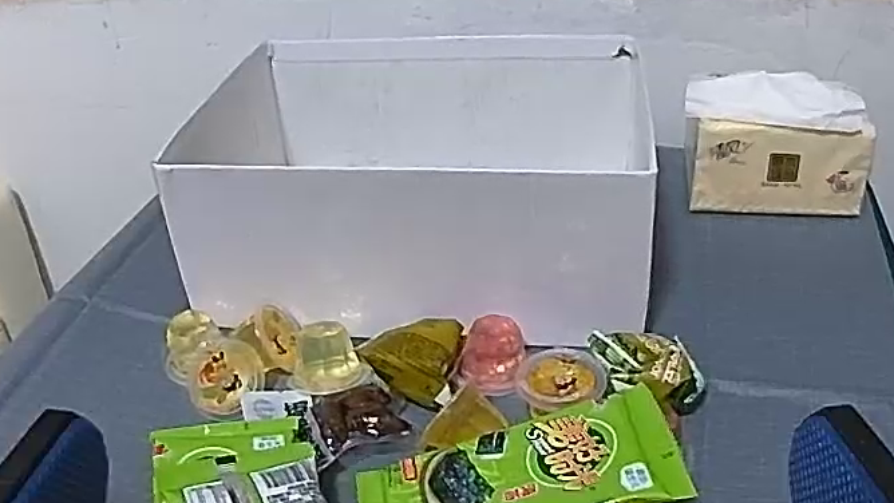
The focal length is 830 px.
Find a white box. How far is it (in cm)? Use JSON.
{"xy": [363, 181], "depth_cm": 43.6}
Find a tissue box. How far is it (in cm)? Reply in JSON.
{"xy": [742, 169], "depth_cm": 56.3}
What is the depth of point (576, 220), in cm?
43.0
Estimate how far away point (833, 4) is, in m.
0.638
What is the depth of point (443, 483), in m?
0.369
